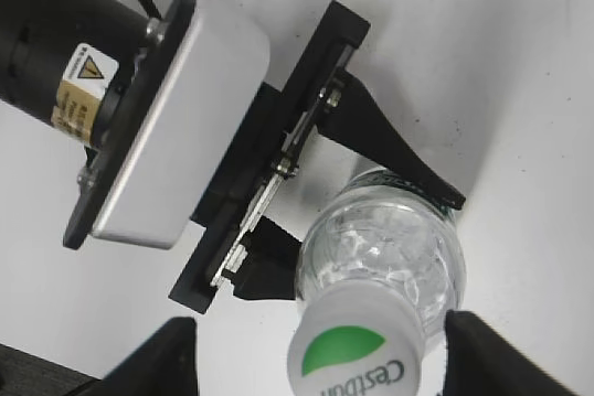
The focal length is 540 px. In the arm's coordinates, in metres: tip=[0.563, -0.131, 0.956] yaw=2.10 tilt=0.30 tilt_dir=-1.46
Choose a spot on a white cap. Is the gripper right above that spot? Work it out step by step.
White cap: at (357, 350)
Where the gripper would land: (321, 357)
Gap right in the picture ≈ 0.008 m
Gap up in the picture ≈ 0.004 m
Picture right, in the arm's axes = (cos(yaw), sin(yaw)) = (cos(2.10), sin(2.10)) = (-0.505, 0.863)
Picture up, in the arm's axes = (-sin(yaw), cos(yaw)) = (-0.863, -0.505)
Move = gap right * picture right + gap up * picture up = 0.008 * (-0.505, 0.863) + 0.004 * (-0.863, -0.505) = (-0.007, 0.005) m
Target = tip + move = (0.563, -0.131) + (-0.007, 0.005) = (0.556, -0.126) m
Distance to move = sqrt((-0.007)^2 + 0.005^2) = 0.009 m
Lined up (within 0.02 m)? 0.009 < 0.02, so yes
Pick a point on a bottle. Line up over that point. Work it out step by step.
Bottle: at (381, 270)
Where the gripper would land: (321, 357)
Gap right in the picture ≈ 0.007 m
Gap up in the picture ≈ 0.006 m
Picture right, in the arm's axes = (cos(yaw), sin(yaw)) = (cos(2.10), sin(2.10)) = (-0.505, 0.863)
Picture up, in the arm's axes = (-sin(yaw), cos(yaw)) = (-0.863, -0.505)
Move = gap right * picture right + gap up * picture up = 0.007 * (-0.505, 0.863) + 0.006 * (-0.863, -0.505) = (-0.009, 0.003) m
Target = tip + move = (0.563, -0.131) + (-0.009, 0.003) = (0.554, -0.128) m
Distance to move = sqrt((-0.009)^2 + 0.003^2) = 0.009 m
Lined up to begin with (within 0.02 m)? 0.009 < 0.02, so yes
